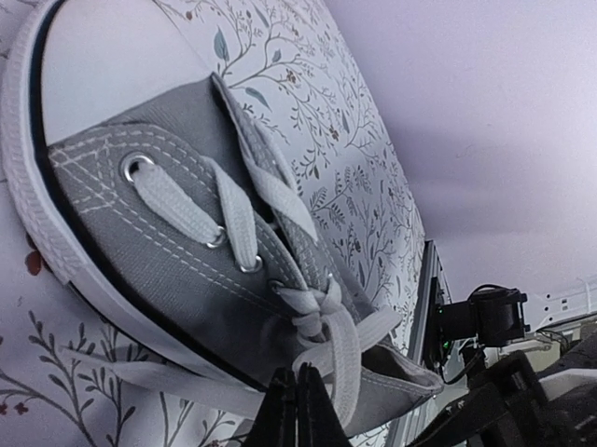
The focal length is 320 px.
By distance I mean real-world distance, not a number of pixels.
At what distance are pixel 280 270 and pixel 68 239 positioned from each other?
0.068 meters

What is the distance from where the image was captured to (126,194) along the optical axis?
0.080m

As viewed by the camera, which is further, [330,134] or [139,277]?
[330,134]

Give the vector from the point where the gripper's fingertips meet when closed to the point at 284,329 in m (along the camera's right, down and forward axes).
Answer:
(-0.005, -0.010, 0.022)

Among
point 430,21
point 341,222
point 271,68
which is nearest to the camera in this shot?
point 271,68

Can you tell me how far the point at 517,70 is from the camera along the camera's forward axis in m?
0.429

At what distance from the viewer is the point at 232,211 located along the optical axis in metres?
0.095

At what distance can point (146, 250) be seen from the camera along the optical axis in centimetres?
8.6

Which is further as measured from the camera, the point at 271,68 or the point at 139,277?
the point at 271,68

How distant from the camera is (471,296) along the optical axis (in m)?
0.437

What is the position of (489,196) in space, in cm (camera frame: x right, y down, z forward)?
(39.1, -4.7, 56.1)

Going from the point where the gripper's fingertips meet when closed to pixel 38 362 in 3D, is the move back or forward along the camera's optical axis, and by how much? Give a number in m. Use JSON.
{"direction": "back", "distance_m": 0.026}

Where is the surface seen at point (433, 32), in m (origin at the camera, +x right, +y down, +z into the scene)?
(0.242, -0.330, 0.459)

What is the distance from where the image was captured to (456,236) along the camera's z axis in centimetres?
62.8

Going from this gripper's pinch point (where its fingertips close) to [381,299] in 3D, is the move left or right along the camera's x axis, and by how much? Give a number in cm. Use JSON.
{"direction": "right", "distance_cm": 8.4}

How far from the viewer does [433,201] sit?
61.1 centimetres

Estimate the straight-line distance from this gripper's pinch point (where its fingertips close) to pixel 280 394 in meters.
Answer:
0.020

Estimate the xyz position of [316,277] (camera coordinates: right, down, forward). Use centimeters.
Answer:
(0.7, 2.0, 10.8)

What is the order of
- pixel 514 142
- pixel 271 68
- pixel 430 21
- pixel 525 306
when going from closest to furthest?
pixel 271 68 → pixel 525 306 → pixel 430 21 → pixel 514 142

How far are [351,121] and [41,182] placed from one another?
35.2 centimetres

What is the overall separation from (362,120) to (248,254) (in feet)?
1.192

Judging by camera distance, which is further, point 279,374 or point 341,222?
point 341,222

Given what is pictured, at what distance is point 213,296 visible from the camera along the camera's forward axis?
101 mm

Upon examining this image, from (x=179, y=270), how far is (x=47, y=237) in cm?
4.2

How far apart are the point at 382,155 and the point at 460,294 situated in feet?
1.516

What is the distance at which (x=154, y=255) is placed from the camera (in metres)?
0.088

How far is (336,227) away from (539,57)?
0.519 m
